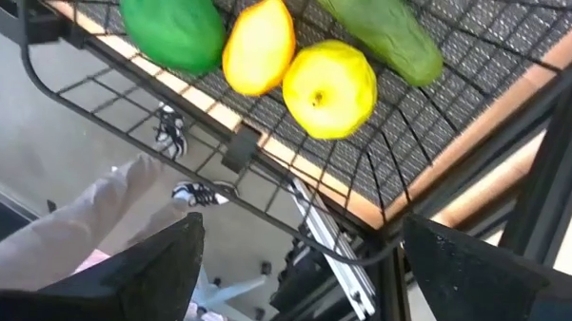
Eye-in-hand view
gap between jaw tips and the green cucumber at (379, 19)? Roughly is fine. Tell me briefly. I'd put it at 7 inches.
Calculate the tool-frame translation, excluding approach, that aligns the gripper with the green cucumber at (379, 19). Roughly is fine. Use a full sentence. Move the gripper 2 inches to the right and 3 inches up.
